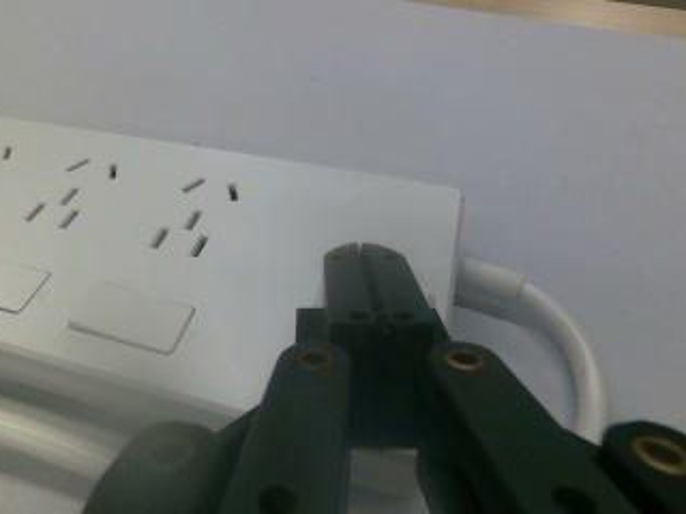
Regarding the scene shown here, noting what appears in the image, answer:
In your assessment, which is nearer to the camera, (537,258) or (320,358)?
(320,358)

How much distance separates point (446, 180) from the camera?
0.628ft

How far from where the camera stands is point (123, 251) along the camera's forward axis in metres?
0.129

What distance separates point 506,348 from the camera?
0.463 ft

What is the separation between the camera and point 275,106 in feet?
0.734

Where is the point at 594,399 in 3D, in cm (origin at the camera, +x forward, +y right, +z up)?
(12.4, 6.5, -3.7)

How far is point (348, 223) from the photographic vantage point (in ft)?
0.453

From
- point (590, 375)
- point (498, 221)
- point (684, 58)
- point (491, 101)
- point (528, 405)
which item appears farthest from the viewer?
point (684, 58)

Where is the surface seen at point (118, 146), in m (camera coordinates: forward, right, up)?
(0.161, -0.080, 0.039)

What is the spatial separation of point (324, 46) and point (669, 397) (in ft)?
0.752

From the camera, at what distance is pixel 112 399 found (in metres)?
0.112

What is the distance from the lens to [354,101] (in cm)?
22.7

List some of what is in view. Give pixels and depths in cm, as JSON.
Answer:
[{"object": "white power strip", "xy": [112, 234], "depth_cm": 13.3}]

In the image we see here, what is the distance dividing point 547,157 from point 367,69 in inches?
4.06

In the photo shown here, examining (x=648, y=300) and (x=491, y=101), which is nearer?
(x=648, y=300)

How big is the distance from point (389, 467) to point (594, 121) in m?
0.201

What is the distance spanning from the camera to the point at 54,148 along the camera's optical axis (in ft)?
0.525

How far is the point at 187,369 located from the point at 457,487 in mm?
67
